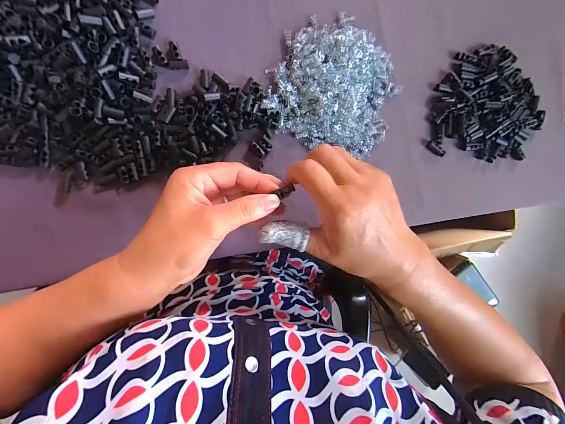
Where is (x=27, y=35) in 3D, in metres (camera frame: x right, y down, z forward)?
(-0.229, -0.159, 0.248)

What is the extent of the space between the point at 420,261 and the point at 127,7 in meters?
0.36

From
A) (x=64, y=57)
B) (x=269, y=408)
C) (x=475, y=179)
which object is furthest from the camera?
(x=475, y=179)

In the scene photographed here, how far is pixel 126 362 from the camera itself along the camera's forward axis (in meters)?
0.18

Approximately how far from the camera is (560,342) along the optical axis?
3.662ft

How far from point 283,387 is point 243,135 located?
0.795 ft

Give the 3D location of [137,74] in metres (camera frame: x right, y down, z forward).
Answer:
(-0.145, -0.137, 0.276)

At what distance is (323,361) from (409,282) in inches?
3.86

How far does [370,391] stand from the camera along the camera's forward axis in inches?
8.20

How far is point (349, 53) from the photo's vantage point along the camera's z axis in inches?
11.50

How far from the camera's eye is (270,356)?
0.700 feet

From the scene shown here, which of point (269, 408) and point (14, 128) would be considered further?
point (14, 128)

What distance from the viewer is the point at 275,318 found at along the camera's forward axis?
0.27 meters

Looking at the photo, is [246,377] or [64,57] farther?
[64,57]

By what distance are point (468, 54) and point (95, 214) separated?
1.519ft

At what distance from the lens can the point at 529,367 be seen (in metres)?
0.27

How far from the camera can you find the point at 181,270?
0.652 ft

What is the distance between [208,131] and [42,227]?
0.20 metres

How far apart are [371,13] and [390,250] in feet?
0.90

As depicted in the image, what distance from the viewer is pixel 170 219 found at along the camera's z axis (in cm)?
19.6

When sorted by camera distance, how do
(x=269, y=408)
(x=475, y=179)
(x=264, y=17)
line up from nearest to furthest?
(x=269, y=408), (x=264, y=17), (x=475, y=179)

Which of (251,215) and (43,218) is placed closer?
(251,215)

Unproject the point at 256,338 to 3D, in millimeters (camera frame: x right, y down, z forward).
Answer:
(-21, 101, 220)
